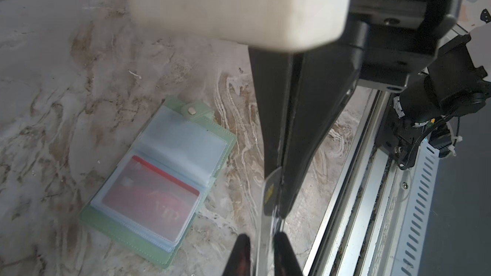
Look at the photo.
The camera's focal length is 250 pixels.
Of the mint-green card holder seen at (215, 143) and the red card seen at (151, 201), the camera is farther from the mint-green card holder.
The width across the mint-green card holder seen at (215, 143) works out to 4.0 inches.
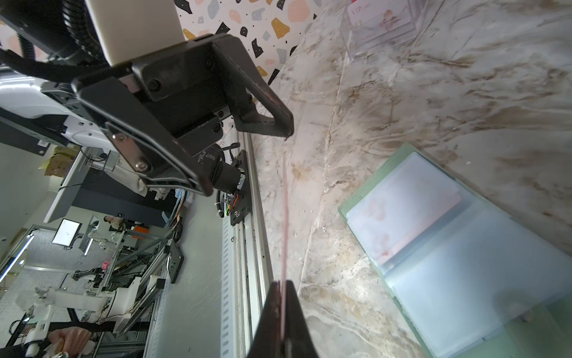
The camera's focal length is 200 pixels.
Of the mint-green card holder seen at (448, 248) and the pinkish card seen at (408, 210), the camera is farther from the pinkish card.
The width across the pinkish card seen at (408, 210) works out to 2.3 inches.
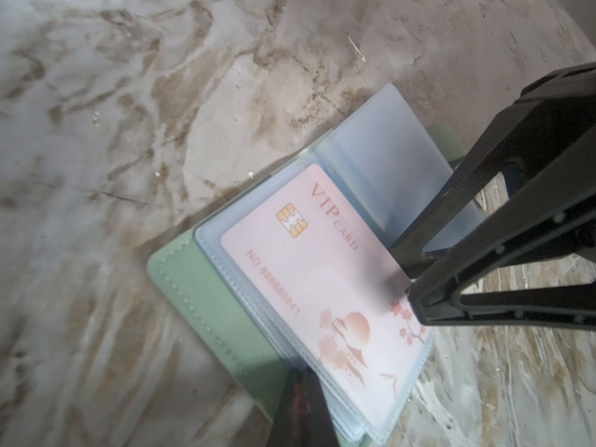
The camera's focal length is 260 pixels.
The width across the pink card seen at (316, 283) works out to 2.1 inches.
